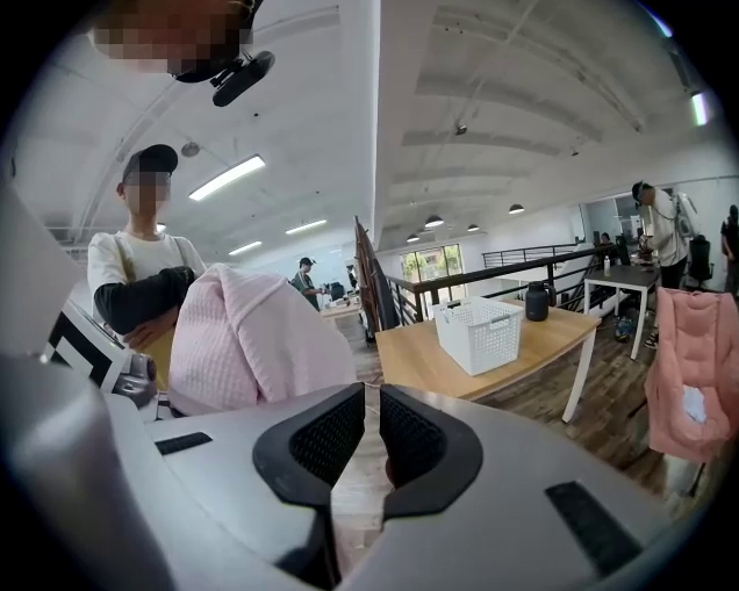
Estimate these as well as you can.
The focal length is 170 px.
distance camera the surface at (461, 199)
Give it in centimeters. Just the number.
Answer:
585.2
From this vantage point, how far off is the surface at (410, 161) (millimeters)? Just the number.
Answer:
3623
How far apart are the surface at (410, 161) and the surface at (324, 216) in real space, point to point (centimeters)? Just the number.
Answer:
298.9
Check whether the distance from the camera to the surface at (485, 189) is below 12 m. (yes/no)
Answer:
yes
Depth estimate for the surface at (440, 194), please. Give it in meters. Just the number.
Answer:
5.473
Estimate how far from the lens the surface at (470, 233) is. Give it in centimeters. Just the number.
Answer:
695.9
